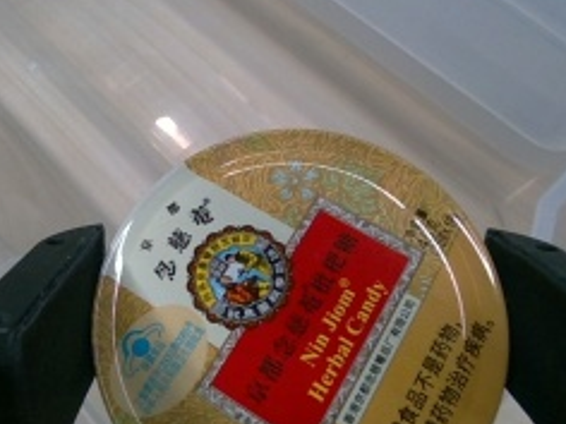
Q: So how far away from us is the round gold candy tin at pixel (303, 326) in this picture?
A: The distance from the camera to the round gold candy tin at pixel (303, 326) is 8.1 cm.
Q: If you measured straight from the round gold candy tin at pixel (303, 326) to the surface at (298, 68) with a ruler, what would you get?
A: A string stretched from the round gold candy tin at pixel (303, 326) to the surface at (298, 68) would measure 21.8 cm.
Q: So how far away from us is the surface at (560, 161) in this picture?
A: The surface at (560, 161) lies at roughly 26.5 cm from the camera.
